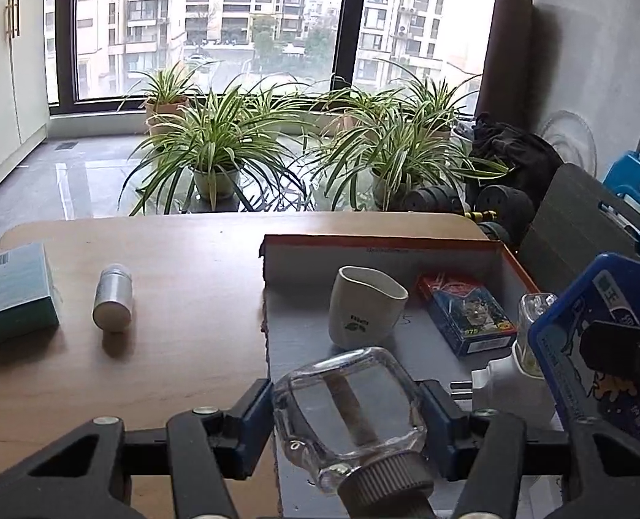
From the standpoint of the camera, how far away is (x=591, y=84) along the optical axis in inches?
52.06

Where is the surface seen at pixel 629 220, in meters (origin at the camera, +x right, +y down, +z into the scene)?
(0.577, -0.082, 0.717)

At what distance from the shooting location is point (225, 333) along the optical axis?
0.36 meters

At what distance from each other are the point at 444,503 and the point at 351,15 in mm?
1889

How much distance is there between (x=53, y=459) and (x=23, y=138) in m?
1.87

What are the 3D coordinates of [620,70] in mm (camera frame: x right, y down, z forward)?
(969, -644, 1178)

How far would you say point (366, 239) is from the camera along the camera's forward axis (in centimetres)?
41.0

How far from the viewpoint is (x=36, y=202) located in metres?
1.29

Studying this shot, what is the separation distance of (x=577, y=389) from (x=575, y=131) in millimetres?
1595

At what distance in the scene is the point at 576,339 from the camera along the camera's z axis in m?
0.15

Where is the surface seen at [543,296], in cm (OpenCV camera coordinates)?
(15.1, 2.4, 28.4)

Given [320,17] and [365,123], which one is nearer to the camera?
[365,123]

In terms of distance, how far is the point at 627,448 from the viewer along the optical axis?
0.07m

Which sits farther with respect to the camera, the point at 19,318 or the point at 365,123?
the point at 365,123

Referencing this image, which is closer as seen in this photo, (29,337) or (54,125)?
(29,337)

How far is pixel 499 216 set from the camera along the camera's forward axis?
4.032 feet

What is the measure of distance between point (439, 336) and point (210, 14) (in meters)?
1.78

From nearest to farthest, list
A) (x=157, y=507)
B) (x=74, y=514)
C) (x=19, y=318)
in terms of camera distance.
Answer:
1. (x=74, y=514)
2. (x=157, y=507)
3. (x=19, y=318)

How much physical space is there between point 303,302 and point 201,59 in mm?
1708

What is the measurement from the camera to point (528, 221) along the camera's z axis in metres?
1.20

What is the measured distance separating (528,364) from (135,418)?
0.886ft

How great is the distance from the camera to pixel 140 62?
1.73 metres

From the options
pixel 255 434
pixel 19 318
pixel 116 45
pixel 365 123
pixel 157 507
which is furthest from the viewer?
pixel 116 45
